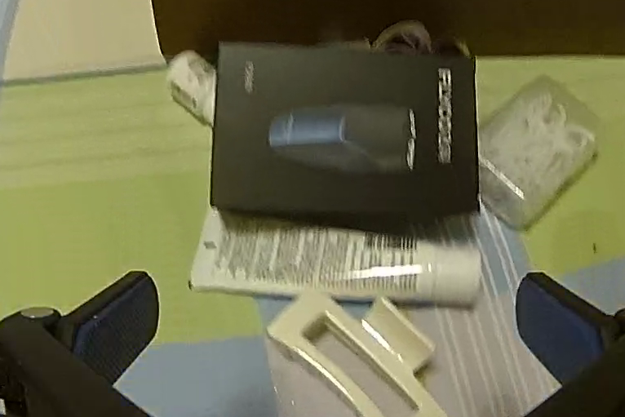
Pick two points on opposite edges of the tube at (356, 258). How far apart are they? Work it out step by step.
Actual size ≈ 14.3 cm
Edges: (195, 253), (481, 262)
Apparent size = √((481 - 195)² + (262 - 253)²) = 286 px
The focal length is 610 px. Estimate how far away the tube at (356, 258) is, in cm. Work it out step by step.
Distance = focal length · actual size / apparent size = 610 · 14.3 / 286 = 30.5 cm
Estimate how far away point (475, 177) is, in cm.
29.2
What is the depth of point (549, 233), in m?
0.330
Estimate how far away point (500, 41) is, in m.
0.390
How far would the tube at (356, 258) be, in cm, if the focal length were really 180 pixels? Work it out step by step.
Distance = focal length · actual size / apparent size = 180 · 14.3 / 286 = 9.0 cm
